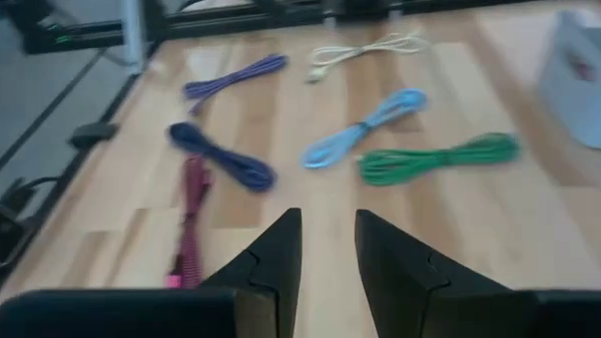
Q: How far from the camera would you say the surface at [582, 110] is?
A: approx. 311 millimeters
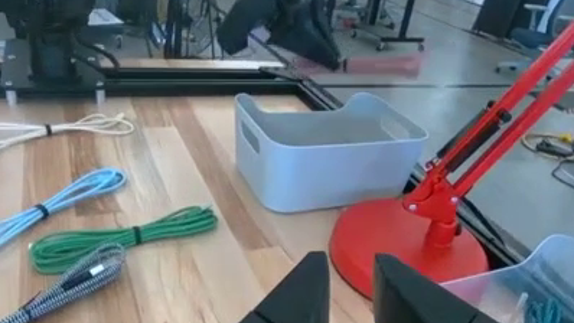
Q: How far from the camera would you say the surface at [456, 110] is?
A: approx. 3802 millimeters
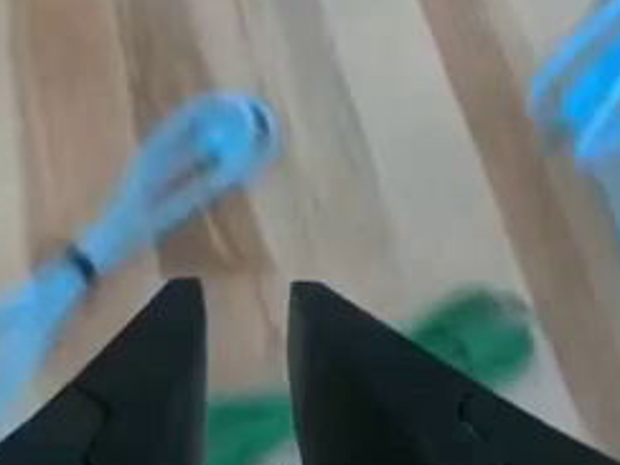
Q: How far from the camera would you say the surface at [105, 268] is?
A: approx. 272 millimeters
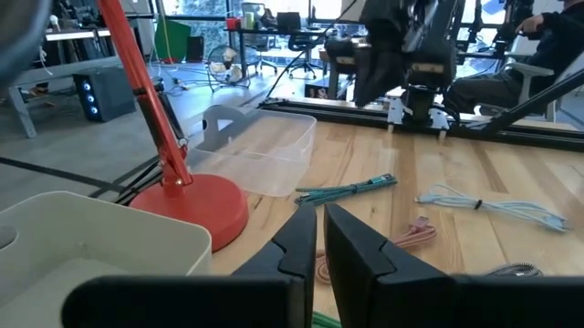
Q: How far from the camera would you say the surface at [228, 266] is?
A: approx. 312 millimeters
